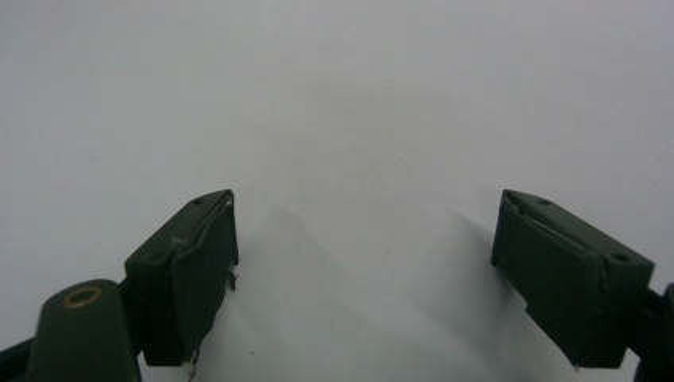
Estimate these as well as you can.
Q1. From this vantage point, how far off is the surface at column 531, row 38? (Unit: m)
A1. ~0.156 metres

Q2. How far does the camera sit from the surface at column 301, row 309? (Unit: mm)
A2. ~100 millimetres

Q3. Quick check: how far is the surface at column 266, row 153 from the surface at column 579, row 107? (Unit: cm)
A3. ~12.6 centimetres

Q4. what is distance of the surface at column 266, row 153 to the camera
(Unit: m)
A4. ~0.125 metres

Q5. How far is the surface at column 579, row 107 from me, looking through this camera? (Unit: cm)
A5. ~13.8 centimetres

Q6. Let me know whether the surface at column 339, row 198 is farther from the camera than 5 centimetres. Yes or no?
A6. yes

